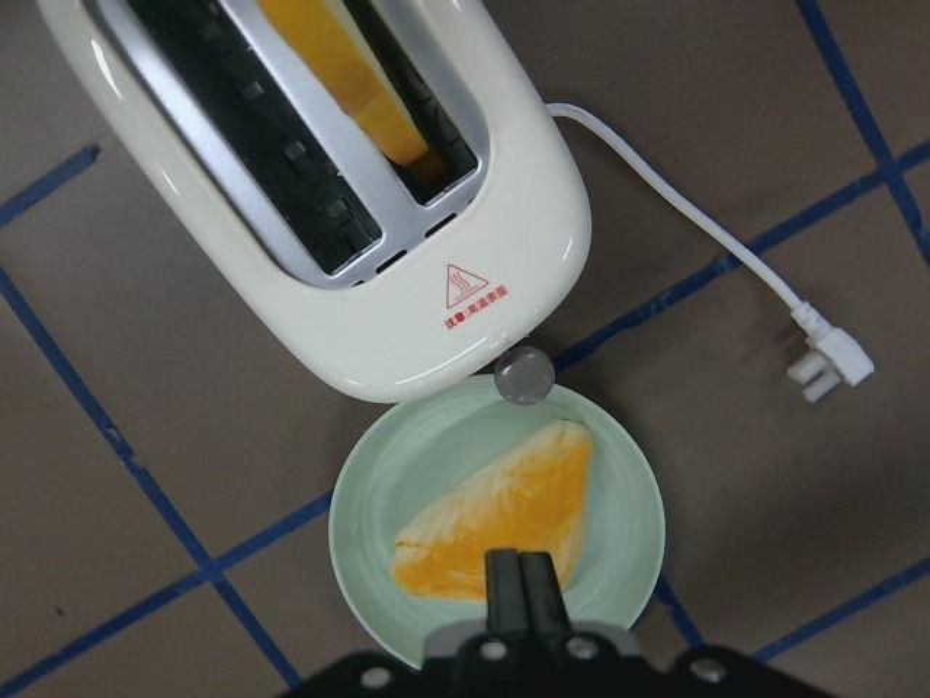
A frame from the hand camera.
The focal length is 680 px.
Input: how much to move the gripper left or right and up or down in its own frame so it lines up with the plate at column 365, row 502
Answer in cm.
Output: left by 7.6 cm, then down by 5.9 cm
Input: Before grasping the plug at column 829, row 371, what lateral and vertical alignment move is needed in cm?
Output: right by 19.2 cm, then up by 2.3 cm
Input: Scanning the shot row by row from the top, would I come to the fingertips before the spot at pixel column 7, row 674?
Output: yes
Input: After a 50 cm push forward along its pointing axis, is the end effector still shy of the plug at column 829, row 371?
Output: no
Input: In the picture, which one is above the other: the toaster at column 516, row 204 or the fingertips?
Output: the toaster at column 516, row 204
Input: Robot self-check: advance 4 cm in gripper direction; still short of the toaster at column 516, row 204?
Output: yes
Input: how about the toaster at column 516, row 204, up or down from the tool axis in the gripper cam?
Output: up
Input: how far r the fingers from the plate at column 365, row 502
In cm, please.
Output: about 26.1 cm
